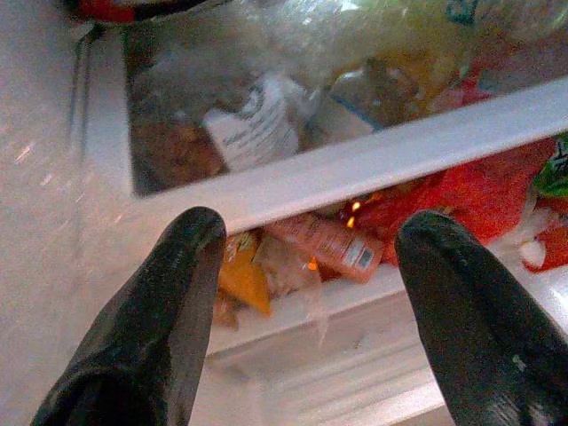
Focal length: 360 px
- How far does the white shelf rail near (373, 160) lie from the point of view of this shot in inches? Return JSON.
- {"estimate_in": 8.5}
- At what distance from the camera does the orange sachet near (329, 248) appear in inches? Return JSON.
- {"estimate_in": 14.8}
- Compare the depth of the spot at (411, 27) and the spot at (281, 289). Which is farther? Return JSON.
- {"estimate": "spot at (281, 289)"}
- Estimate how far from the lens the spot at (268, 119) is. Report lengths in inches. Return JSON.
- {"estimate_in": 10.6}
